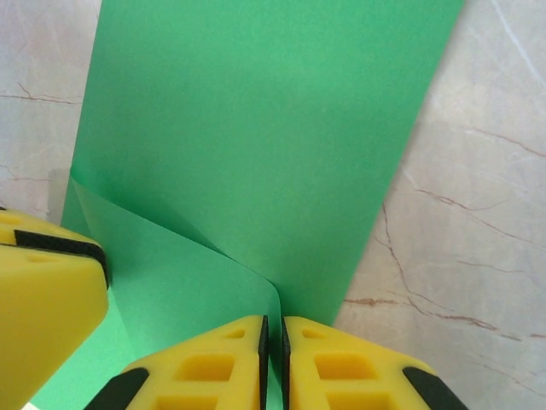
Of the surface at column 133, row 366 and the surface at column 202, row 323, which has the smaller depth? The surface at column 133, row 366
Of the surface at column 467, row 328 and the surface at column 136, row 297, which has the smaller depth? The surface at column 467, row 328
Does the gap between the lens and the surface at column 472, row 73 exceed 30 millimeters? Yes
Give me the depth of the surface at column 361, row 246. 85 millimeters
What is the distance between the camera and the surface at column 402, row 49? 77 millimeters
